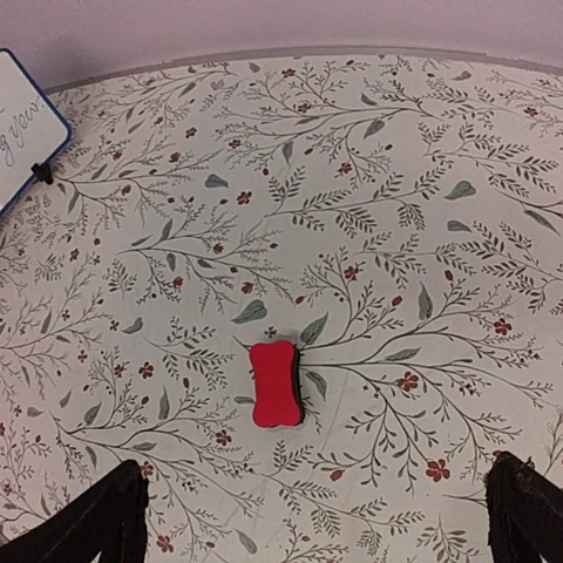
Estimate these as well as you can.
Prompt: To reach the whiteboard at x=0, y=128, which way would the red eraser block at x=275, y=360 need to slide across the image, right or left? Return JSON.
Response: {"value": "left"}

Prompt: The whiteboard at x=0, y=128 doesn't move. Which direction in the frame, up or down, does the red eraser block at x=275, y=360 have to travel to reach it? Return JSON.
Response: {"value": "up"}

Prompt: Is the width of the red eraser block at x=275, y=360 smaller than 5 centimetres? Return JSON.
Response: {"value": true}

